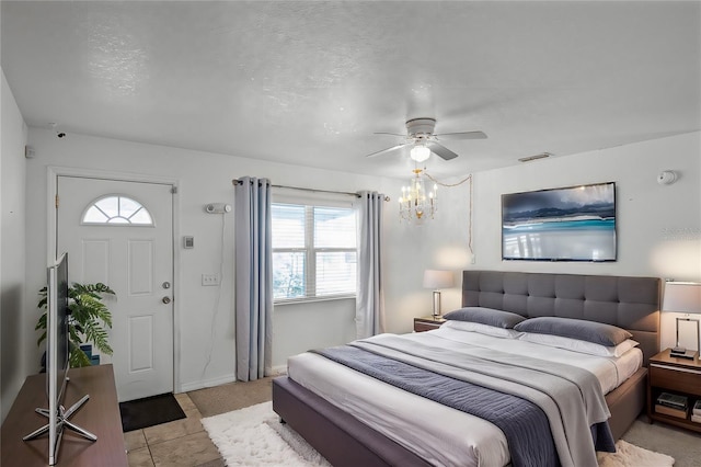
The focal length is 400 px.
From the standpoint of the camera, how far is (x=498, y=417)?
6.78 ft

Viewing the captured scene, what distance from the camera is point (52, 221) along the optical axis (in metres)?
3.37

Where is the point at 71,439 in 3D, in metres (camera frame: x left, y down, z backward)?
(1.23, 0.91, -1.76)

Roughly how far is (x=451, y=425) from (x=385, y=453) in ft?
1.31

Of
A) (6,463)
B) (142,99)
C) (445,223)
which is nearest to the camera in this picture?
(6,463)

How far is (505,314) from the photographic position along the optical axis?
421 centimetres

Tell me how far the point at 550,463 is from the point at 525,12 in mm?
2251

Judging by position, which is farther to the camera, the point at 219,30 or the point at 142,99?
the point at 142,99

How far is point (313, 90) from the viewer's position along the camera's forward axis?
2.54 metres

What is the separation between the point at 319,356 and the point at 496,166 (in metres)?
3.11

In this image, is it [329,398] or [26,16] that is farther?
[329,398]

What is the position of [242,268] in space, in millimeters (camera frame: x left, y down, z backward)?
(1147, 367, -4250)

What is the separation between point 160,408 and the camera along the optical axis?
357 centimetres

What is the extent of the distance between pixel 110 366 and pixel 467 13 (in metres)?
3.10

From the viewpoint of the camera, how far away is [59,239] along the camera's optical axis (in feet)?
11.3

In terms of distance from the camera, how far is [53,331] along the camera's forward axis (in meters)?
1.52

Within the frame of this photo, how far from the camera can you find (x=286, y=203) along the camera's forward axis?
4.72m

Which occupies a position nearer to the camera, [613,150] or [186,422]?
[186,422]

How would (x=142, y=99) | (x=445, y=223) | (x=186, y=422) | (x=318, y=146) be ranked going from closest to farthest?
(x=142, y=99)
(x=186, y=422)
(x=318, y=146)
(x=445, y=223)

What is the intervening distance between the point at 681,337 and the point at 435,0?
368 cm

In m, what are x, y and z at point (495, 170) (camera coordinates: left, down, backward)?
(-1.80, -0.78, -4.95)

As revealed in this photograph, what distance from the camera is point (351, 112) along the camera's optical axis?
9.66 ft

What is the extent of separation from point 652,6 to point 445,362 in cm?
242
